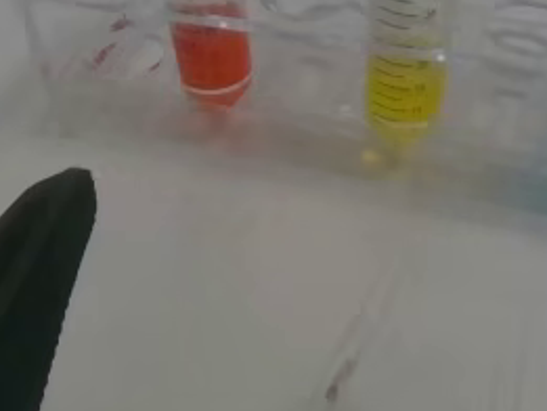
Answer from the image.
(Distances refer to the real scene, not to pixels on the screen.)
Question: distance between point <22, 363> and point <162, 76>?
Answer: ~234 mm

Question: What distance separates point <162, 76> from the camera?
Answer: ~311 mm

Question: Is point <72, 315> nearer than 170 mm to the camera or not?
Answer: no

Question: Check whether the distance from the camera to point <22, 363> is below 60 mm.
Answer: no

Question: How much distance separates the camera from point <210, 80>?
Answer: ~250 mm

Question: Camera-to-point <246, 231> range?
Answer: ~252 mm

